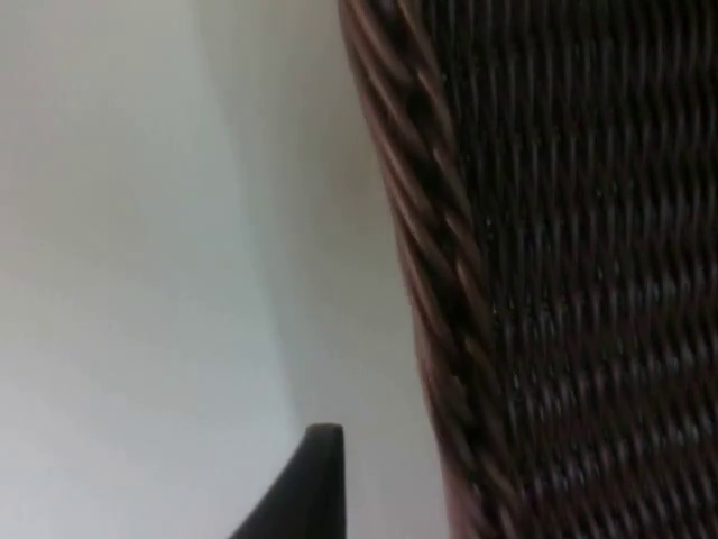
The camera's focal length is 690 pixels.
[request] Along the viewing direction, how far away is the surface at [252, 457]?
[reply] 198 mm.
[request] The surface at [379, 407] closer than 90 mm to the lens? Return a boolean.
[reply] False
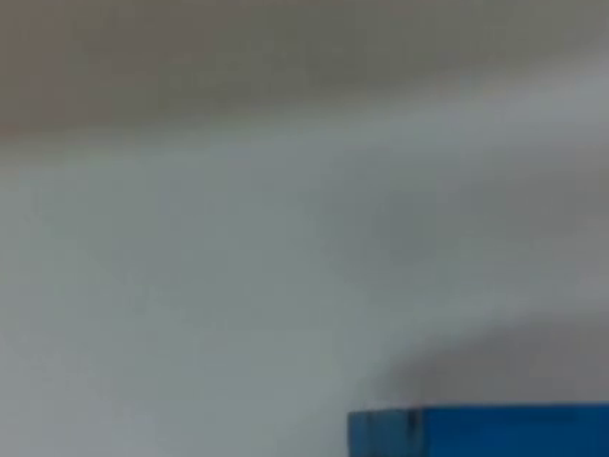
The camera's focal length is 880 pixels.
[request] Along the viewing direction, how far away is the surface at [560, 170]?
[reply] 200 mm.
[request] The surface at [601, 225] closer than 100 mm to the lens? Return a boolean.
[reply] False
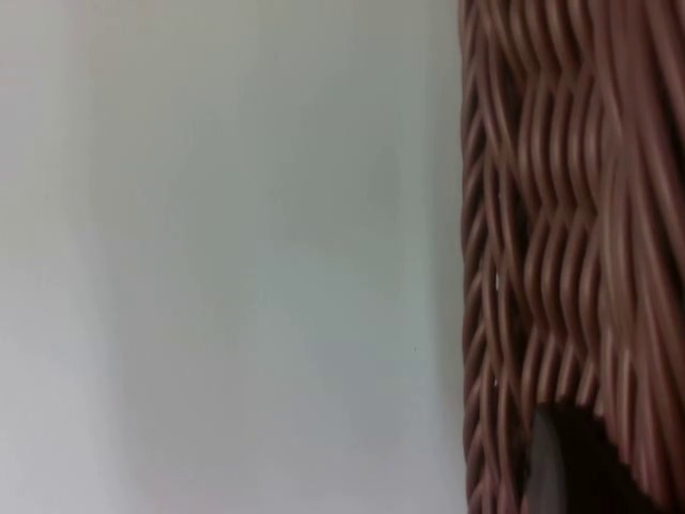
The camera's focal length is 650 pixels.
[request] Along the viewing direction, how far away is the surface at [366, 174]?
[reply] 256 mm.
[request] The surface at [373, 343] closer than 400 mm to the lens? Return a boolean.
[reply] True
